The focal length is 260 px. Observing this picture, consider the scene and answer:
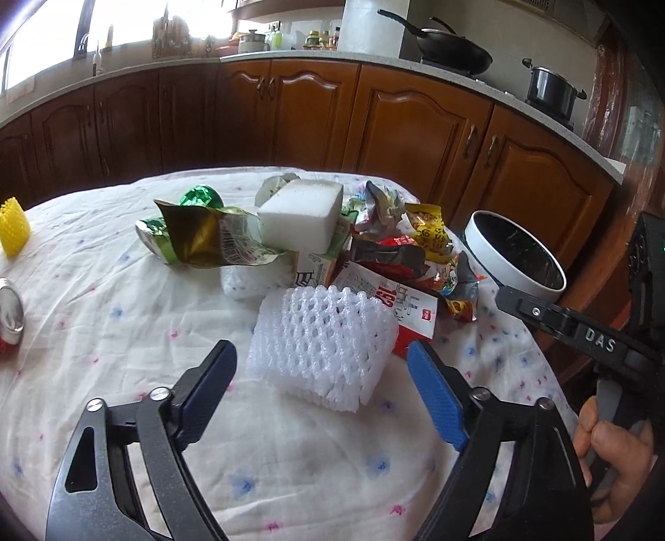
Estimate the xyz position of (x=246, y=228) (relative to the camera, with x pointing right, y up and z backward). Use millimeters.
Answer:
(-50, 31, -169)

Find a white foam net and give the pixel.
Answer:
[320, 333]

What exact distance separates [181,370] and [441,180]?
83.0 centimetres

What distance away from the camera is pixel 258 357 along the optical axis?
0.415 feet

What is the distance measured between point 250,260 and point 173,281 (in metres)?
0.11

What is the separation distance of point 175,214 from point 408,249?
0.18 meters

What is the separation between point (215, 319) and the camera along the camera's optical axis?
7.20 inches

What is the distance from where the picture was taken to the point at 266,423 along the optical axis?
13.3 cm

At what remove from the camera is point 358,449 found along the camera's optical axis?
0.414ft

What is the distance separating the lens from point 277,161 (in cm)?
111.3

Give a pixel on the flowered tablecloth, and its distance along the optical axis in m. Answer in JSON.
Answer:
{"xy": [124, 333], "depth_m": 0.155}

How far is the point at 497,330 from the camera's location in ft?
0.69

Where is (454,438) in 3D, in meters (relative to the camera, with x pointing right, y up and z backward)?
(0.042, -0.051, -0.059)

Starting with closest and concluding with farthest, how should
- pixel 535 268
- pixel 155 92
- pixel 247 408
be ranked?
1. pixel 247 408
2. pixel 535 268
3. pixel 155 92

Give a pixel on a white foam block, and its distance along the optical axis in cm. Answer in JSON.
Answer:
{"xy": [301, 216], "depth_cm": 15.9}

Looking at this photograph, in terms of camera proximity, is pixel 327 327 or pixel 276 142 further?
pixel 276 142

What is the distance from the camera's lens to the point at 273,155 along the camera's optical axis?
1104 millimetres

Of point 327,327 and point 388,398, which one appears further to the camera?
point 388,398

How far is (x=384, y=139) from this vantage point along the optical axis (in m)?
0.77

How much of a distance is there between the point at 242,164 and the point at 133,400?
1.36m
